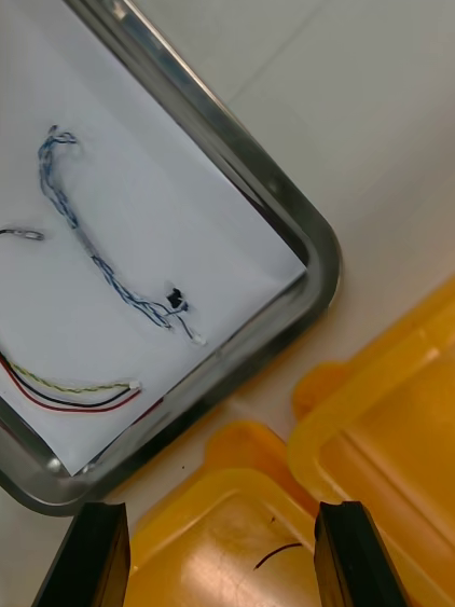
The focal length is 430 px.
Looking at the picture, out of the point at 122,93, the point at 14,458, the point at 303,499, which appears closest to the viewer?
the point at 303,499

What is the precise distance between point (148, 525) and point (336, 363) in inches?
5.57

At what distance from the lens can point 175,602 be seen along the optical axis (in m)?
0.311

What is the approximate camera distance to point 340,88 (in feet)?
0.764

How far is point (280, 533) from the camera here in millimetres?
291

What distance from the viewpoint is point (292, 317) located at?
0.796 ft

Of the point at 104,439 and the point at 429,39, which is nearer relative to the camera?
the point at 429,39

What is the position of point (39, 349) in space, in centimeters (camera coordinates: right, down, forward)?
(-12.5, 3.1, 27.9)

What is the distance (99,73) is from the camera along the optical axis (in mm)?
240

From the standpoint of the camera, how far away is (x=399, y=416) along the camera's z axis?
0.266 meters

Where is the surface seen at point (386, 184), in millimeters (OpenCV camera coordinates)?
(90, -67, 241)

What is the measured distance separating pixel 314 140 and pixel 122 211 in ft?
0.389

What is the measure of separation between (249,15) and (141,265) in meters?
0.151

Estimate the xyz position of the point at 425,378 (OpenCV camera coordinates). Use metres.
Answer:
(0.121, 0.046, 0.259)

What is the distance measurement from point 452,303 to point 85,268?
20.4 centimetres

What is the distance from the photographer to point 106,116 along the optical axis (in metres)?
0.244

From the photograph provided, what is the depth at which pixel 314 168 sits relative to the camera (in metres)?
0.243

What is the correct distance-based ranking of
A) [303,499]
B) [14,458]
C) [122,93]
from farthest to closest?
[14,458]
[122,93]
[303,499]

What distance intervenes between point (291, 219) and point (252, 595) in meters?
0.268

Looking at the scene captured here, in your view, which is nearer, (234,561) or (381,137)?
(381,137)

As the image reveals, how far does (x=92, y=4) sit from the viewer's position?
0.220 metres

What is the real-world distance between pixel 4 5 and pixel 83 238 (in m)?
0.134
